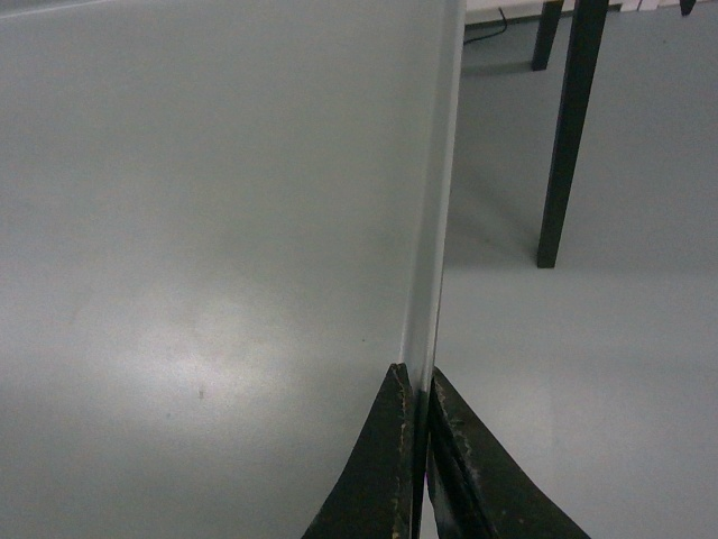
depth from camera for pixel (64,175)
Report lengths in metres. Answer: 0.161
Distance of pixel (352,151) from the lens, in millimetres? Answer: 138
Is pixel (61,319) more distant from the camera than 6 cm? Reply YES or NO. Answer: YES.
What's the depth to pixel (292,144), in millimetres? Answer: 144
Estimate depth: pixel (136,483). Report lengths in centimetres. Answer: 11.2
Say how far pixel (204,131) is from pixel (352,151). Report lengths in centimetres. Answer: 5.5
